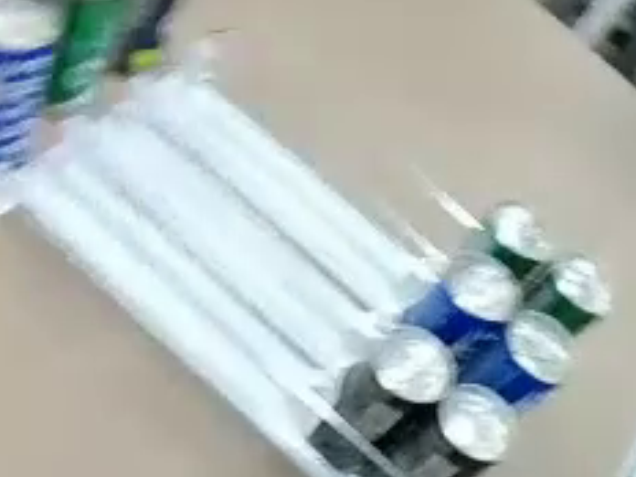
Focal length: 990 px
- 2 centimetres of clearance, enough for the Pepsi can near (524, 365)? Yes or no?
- No.
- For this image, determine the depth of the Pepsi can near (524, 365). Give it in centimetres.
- 60.8 centimetres.
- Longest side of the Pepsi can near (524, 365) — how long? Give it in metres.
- 0.061 metres.
